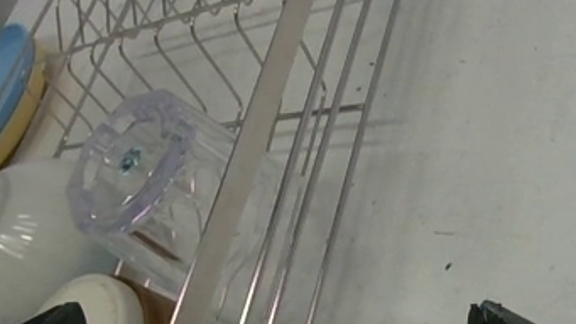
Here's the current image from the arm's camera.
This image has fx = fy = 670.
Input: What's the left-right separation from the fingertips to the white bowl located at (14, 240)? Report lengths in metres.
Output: Left: 0.146 m.
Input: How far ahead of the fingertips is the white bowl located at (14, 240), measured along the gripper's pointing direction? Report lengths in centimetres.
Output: 14.2 cm.
